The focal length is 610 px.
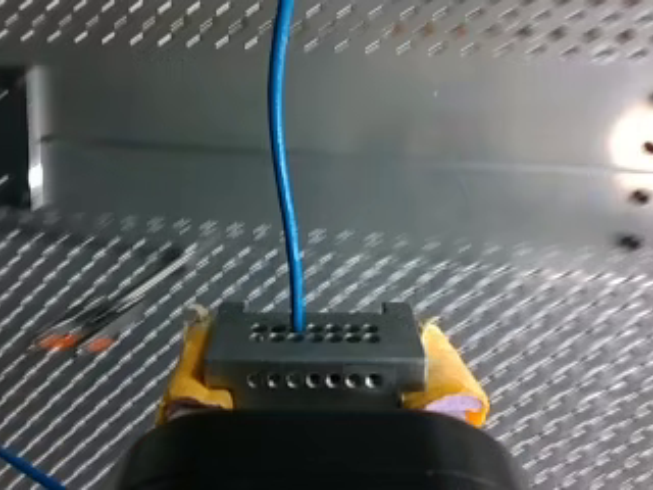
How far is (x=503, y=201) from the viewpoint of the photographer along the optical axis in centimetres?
41.5

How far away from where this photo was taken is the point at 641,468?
1.460 ft

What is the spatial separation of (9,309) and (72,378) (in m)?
0.073

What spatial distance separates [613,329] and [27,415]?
0.452m

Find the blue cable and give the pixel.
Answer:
(282,154)

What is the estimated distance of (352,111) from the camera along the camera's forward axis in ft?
1.354

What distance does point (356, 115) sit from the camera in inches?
16.26

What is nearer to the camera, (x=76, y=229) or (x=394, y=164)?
(x=394, y=164)

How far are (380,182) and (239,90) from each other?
4.49 inches

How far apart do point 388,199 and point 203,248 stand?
13.9 centimetres

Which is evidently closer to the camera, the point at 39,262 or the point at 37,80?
the point at 37,80

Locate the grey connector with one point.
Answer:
[315,354]

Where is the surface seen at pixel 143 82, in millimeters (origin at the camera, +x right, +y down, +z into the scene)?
(-126, -112, 424)

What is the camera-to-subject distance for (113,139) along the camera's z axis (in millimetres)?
435

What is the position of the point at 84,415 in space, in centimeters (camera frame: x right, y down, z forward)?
(-19.5, 13.7, 48.7)

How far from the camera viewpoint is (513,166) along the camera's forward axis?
40.9cm

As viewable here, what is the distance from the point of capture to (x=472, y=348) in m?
0.440

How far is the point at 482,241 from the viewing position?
422 mm

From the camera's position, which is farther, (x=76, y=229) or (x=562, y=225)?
(x=76, y=229)
